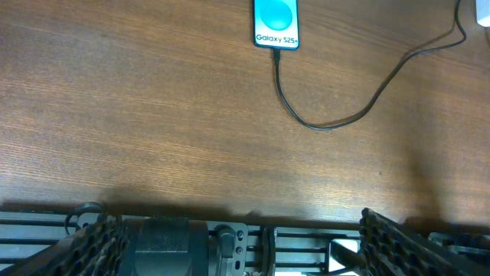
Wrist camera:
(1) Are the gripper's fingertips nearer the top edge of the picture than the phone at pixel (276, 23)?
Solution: no
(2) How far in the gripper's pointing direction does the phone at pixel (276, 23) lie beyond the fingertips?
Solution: 36.5 cm
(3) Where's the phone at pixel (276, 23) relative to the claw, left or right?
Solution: right
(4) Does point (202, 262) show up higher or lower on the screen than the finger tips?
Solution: lower
